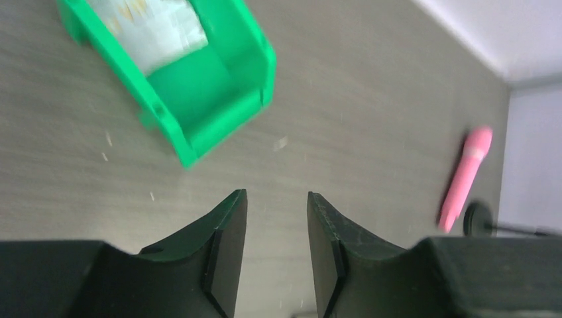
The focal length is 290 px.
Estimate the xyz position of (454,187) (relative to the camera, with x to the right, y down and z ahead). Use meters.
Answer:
(0.346, 0.056, 0.567)

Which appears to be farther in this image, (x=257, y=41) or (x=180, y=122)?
(x=180, y=122)

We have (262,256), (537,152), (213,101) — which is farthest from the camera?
(537,152)

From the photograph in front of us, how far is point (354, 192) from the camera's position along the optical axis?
435mm

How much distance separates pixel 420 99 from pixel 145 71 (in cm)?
47.2

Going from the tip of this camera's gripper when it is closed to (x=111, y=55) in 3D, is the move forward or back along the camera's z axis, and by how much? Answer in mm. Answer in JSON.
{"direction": "forward", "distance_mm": 46}

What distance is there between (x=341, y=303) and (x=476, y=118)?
2.432 feet

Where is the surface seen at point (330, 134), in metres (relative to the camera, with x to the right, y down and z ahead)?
(0.070, -0.037, 0.409)

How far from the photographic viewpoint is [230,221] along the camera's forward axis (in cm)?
10.3

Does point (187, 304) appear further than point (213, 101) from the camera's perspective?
No

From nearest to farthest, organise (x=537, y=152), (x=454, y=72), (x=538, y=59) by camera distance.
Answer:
(x=454, y=72) < (x=538, y=59) < (x=537, y=152)

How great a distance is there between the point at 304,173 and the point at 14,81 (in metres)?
0.30

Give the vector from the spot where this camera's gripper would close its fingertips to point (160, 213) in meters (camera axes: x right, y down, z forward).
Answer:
(-0.118, 0.035, 0.136)

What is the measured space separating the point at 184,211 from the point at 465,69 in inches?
25.98

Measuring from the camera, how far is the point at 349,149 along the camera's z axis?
430mm

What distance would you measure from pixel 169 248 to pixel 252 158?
0.887 ft

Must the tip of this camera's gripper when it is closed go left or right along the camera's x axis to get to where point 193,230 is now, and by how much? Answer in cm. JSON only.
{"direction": "left", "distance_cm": 2.5}

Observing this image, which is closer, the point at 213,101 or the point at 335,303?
the point at 335,303

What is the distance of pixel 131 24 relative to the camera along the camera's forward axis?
0.845ft

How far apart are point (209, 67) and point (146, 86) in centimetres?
11.6

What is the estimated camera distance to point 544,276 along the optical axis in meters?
0.03

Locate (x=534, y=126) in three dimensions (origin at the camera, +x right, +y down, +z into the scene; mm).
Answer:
(652, -87, 729)

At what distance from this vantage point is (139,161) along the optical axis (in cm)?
27.5

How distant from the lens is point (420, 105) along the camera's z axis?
0.53 metres

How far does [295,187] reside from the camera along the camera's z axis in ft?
1.23

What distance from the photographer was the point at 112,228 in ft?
0.86

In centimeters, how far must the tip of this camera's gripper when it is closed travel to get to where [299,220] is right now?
23.8
